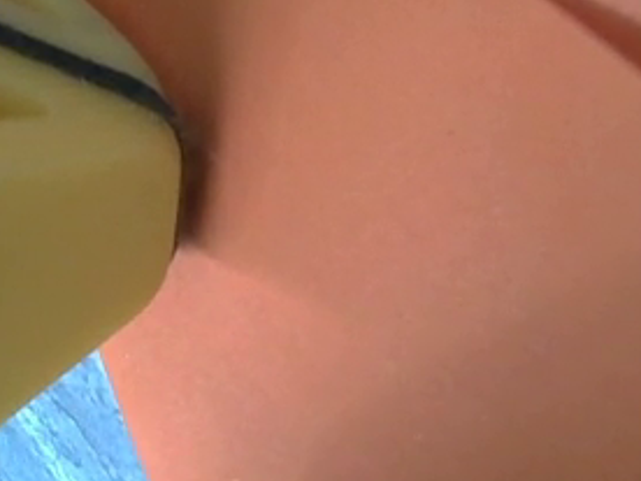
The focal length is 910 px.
### From where this photo was taken, how far away is the spot at [251, 326]? Give it in cm. Just the number.
6.9

### From where this photo was taken, how far away is the spot at [168, 458]? Give it in cm. Just the number.
8.2

### From where this photo was taken, how far away is the spot at [310, 170]? Give it in cm. Just the number.
6.1

### From where this photo was taken, how far away is the spot at [221, 77]? Give it in cm. Just the number.
6.3

